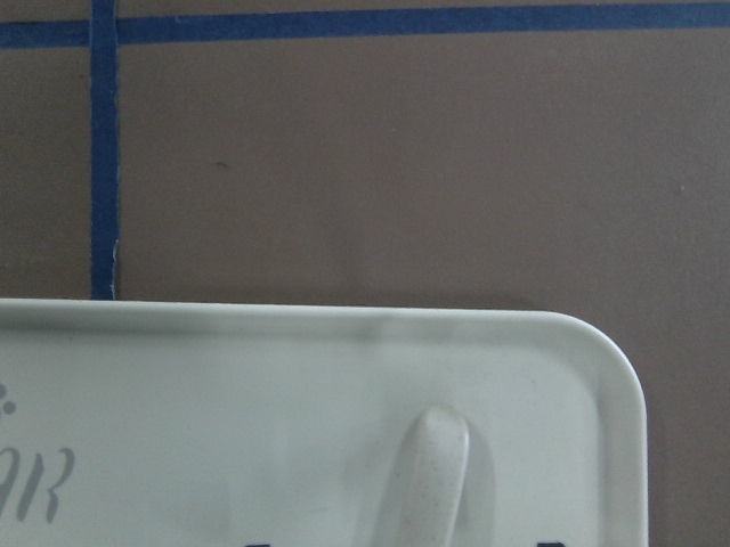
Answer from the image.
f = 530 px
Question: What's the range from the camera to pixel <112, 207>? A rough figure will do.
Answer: 18 cm

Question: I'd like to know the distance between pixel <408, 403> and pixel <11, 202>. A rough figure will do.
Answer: 15 cm

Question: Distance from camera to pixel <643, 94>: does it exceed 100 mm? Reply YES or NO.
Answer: YES

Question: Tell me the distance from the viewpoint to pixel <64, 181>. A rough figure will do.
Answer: 18 cm

